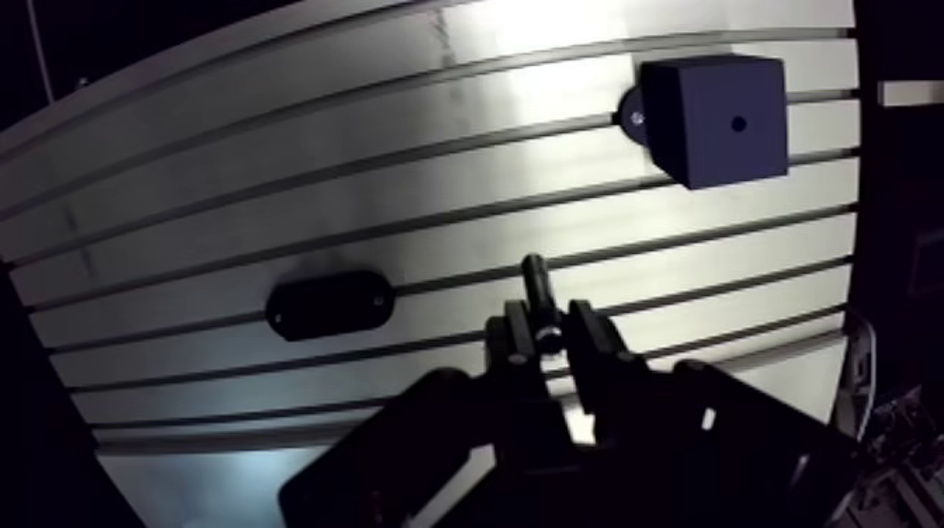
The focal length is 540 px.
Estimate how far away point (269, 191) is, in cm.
38.0
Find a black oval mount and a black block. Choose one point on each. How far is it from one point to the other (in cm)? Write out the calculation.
Black oval mount: pixel (332, 305), depth ≈ 39.3 cm
Black block: pixel (712, 96), depth ≈ 27.6 cm
Gap in the image plane ≈ 27.2 cm
Depth gap = 39.3 − 27.6 = 11.7 cm
Total distance = √(gap in the image plane² + depth gap²) = √(27.2² + 11.7²) = 29.6 cm
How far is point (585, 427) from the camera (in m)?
0.450
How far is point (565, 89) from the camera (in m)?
0.344
